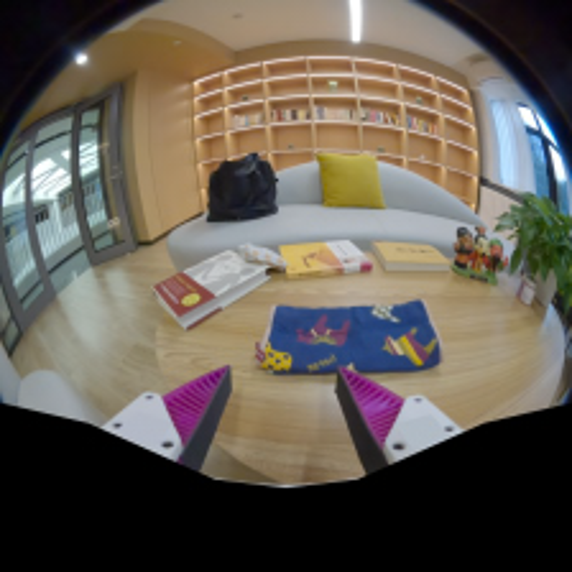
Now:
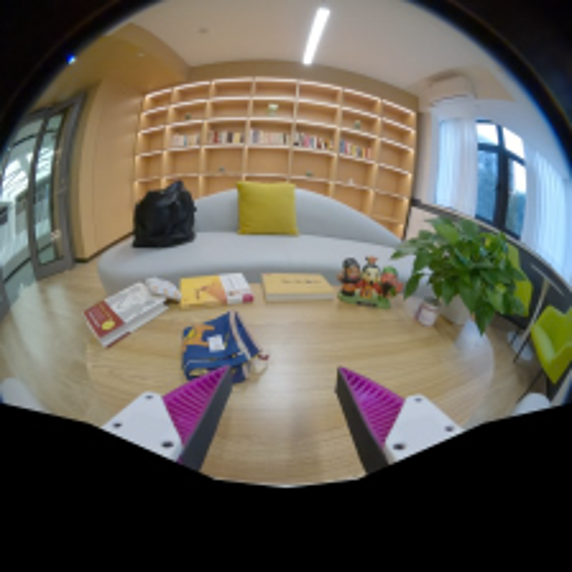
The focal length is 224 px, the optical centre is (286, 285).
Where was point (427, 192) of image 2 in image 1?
[494, 171]
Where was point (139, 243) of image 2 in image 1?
[214, 218]
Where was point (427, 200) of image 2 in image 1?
[495, 179]
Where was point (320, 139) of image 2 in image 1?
[386, 114]
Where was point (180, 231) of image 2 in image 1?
[262, 202]
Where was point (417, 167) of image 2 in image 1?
[481, 145]
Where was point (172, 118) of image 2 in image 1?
[228, 101]
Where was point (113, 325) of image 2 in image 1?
[198, 300]
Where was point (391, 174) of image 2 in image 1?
[459, 152]
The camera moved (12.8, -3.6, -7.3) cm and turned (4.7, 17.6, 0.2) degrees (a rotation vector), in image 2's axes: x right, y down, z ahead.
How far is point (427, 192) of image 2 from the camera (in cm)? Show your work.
In image 1: (494, 171)
Lens distortion: too large to triangulate
Depth ≈ 248.1 cm
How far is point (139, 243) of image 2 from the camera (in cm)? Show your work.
In image 1: (214, 218)
Lens distortion: too large to triangulate
Depth ≈ 101.7 cm
